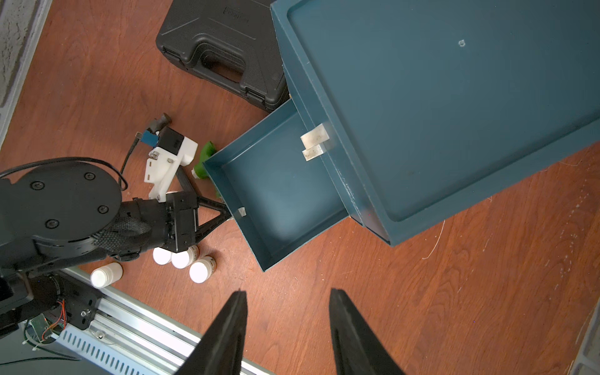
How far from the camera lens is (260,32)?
31.8cm

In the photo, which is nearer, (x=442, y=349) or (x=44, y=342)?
(x=442, y=349)

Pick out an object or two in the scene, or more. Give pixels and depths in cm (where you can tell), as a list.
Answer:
- closed black case (223,49): 32.3 cm
- teal drawer (279,201): 37.3 cm
- green toy drill (207,152)

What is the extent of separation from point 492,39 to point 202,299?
0.480 m

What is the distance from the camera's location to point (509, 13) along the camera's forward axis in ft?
0.462

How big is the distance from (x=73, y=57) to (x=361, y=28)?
1.912ft

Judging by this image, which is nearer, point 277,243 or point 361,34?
point 361,34

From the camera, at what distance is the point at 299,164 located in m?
0.371

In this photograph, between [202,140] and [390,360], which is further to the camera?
[202,140]

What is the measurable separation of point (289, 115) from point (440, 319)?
40.5 centimetres

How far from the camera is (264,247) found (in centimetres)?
36.2

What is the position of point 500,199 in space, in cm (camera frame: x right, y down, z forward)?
(33.4, 2.1, 33.6)

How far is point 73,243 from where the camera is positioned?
194 millimetres

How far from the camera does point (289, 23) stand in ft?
0.504

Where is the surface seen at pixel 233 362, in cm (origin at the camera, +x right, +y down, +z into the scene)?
(-1.9, 5.3, 6.8)

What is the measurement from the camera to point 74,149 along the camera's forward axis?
1.378 ft

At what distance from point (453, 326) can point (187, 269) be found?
46.4 cm

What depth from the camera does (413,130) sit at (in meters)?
0.144
